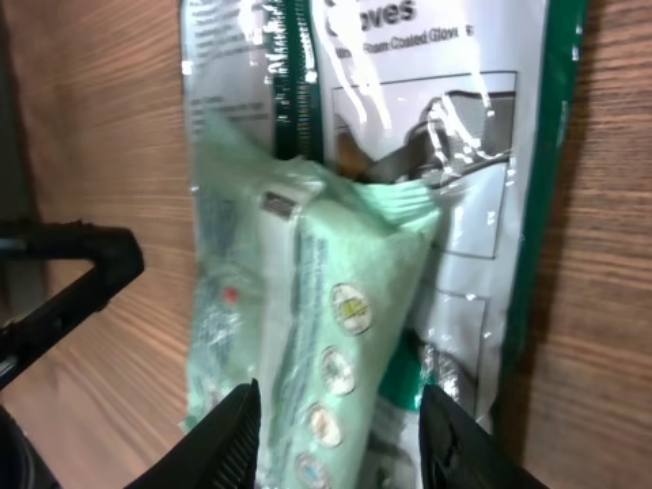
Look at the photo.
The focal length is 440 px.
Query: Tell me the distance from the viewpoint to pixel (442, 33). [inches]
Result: about 3.7 inches
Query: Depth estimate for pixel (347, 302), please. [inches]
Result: about 4.2 inches
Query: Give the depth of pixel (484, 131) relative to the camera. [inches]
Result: about 3.6 inches
